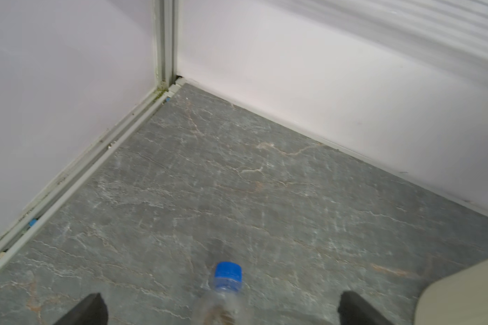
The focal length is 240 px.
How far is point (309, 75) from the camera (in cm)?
42.2
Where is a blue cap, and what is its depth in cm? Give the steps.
Location: (227, 269)
Opposite edges: (216, 268), (241, 273)
Span in the image = √((241 - 216)² + (273 - 268)²) = 25 px
Physical span ≈ 2.8 cm
Depth = focal length × physical span / span in the image = 240 × 2.8 / 25 = 26.9 cm
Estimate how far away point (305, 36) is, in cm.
38.6
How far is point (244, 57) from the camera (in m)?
0.45
